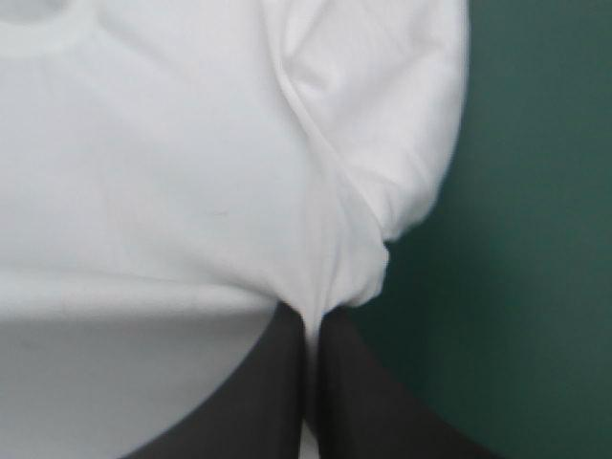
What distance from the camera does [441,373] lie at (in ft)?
0.839

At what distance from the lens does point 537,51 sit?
0.240 m

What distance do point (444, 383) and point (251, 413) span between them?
21.3 cm

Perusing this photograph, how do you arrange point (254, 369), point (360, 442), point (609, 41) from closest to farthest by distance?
point (360, 442), point (254, 369), point (609, 41)

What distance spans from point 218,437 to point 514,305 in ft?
0.713

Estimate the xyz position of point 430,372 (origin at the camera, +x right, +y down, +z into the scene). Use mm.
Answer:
(67, 89, 255)

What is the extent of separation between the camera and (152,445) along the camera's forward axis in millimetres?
61

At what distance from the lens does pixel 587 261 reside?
0.233 metres

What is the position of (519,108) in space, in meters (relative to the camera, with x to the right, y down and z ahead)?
(0.108, -0.050, 0.241)

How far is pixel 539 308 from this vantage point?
0.240 meters

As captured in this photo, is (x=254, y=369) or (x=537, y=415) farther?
(x=537, y=415)

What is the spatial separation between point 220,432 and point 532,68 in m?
0.239

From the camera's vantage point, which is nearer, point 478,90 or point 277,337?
point 277,337

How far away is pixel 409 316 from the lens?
25.8 cm

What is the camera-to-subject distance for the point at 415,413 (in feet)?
0.234

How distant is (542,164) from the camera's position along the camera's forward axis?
9.39 inches

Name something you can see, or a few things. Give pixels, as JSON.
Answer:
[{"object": "T-shirt", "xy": [171, 190]}]

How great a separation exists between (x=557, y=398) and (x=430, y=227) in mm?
104
